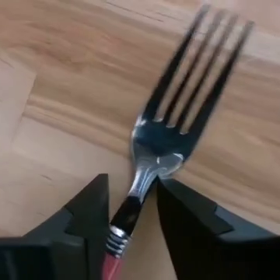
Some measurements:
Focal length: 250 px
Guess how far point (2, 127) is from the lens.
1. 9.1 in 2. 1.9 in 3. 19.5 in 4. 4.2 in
4.
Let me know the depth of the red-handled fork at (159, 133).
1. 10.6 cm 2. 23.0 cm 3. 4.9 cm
1.
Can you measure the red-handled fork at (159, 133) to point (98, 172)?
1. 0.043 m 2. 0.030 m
2.
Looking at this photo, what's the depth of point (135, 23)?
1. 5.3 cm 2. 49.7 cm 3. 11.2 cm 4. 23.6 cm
3.
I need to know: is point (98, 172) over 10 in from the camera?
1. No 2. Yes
1.
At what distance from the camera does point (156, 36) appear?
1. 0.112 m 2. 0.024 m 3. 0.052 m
1.
